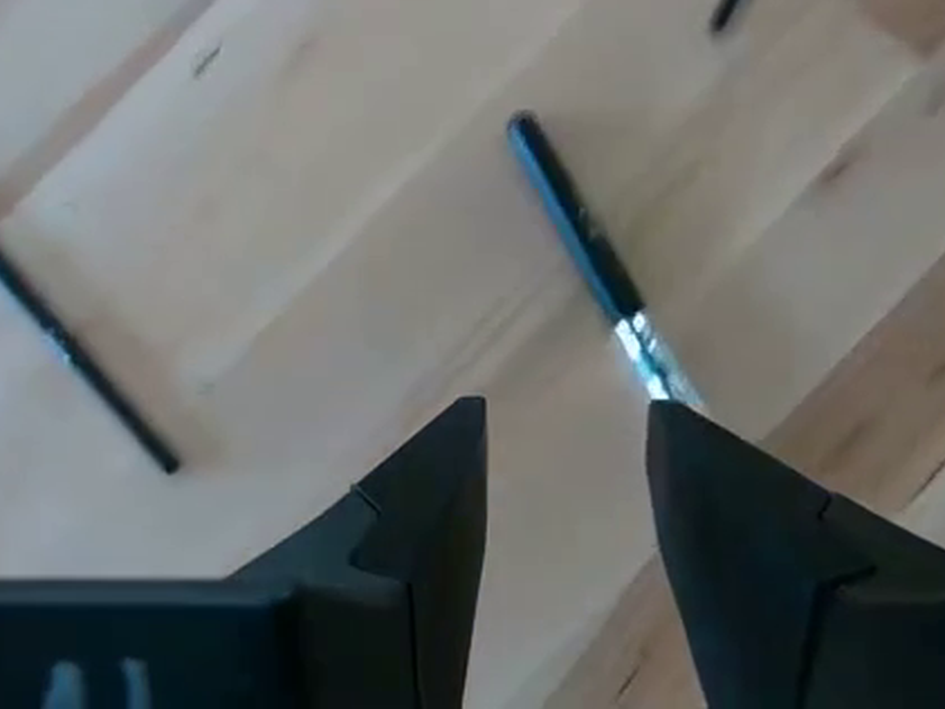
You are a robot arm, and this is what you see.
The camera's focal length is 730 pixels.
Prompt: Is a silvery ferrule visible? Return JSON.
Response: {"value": true}

